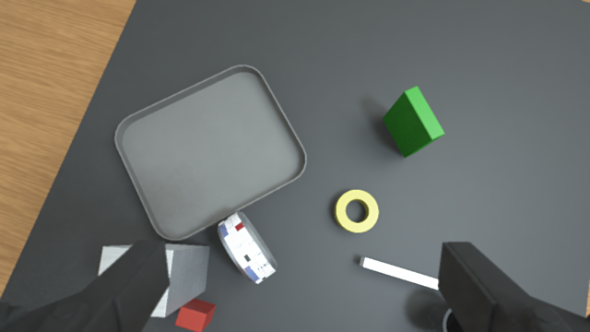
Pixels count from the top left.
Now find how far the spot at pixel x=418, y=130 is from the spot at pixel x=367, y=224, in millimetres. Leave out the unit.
136
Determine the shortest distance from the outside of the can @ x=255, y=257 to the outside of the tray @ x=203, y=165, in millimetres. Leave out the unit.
9
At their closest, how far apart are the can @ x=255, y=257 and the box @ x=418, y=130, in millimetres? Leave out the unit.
229
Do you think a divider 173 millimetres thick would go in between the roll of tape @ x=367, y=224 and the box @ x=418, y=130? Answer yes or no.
No.
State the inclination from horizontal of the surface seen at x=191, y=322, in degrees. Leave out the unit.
0
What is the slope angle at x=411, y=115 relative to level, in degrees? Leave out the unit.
89
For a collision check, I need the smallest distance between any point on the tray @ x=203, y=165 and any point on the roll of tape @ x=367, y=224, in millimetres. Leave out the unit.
60
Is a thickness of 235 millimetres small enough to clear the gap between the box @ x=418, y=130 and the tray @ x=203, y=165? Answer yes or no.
No.
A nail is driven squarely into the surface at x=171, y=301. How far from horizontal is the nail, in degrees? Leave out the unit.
0
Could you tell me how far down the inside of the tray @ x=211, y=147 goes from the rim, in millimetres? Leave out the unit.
18
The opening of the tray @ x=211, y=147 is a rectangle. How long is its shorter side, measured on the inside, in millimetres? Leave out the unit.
183
